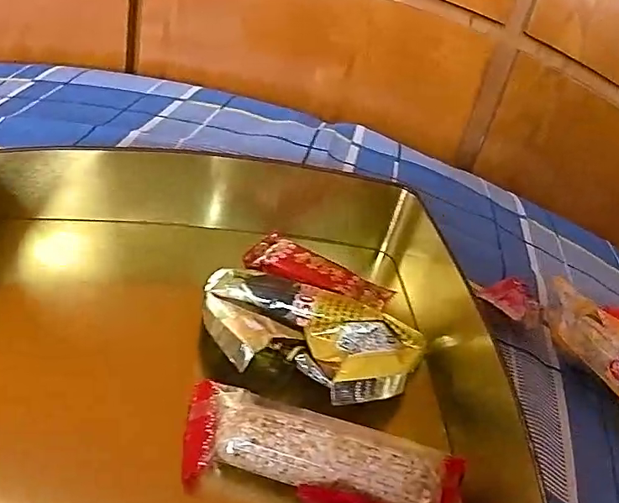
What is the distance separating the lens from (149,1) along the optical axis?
1.680 ft

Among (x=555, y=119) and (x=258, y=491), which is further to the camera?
(x=555, y=119)

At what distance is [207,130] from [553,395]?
0.337m

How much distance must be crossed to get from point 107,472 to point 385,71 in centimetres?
47.4

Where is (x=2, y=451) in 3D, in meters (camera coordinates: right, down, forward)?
(-0.124, 0.076, 0.171)

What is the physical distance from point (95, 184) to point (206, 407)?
0.162m

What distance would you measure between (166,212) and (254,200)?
0.053 metres

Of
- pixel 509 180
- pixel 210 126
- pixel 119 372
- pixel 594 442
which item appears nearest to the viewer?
pixel 119 372

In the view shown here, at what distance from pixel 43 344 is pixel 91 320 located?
28 mm

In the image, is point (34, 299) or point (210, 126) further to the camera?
point (210, 126)

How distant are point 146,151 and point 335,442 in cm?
19.2

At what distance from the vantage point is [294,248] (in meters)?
0.290

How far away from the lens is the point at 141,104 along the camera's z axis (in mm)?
466

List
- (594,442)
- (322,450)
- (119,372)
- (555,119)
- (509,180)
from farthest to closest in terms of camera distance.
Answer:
1. (509,180)
2. (555,119)
3. (594,442)
4. (119,372)
5. (322,450)

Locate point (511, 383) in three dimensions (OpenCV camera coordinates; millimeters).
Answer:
(85, 48, 196)

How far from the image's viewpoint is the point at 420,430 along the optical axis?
231 mm

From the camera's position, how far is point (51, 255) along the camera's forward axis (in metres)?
0.270

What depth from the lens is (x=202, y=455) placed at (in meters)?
0.181

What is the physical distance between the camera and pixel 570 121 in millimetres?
506

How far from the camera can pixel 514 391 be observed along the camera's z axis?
0.633 feet

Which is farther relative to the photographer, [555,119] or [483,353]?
[555,119]

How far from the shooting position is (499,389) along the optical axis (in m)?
0.202

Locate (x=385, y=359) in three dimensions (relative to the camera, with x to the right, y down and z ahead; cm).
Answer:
(3.3, 4.5, 21.7)
